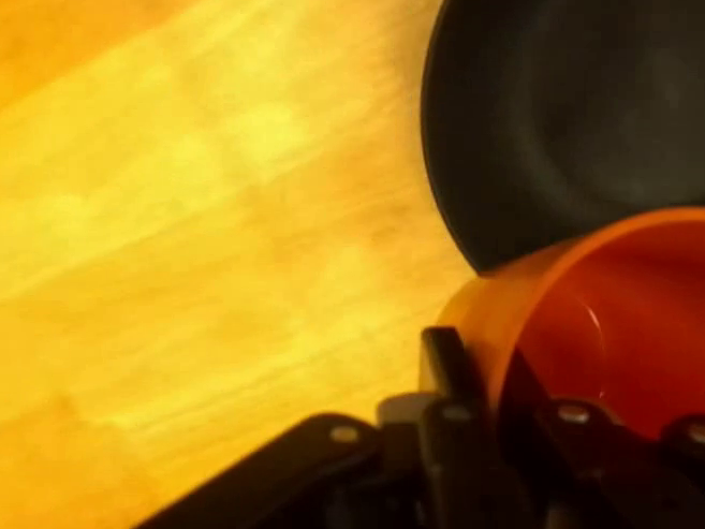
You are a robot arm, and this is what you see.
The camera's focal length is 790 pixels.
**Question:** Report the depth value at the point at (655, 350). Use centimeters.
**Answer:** 20.7 centimeters

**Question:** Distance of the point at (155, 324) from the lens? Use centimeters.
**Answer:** 39.6 centimeters

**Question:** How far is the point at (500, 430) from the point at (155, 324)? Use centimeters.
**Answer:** 28.3 centimeters

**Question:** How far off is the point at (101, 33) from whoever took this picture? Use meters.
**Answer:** 0.353 meters

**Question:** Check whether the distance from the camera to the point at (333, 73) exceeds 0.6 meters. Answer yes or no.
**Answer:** No

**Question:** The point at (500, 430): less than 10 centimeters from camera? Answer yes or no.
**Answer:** No

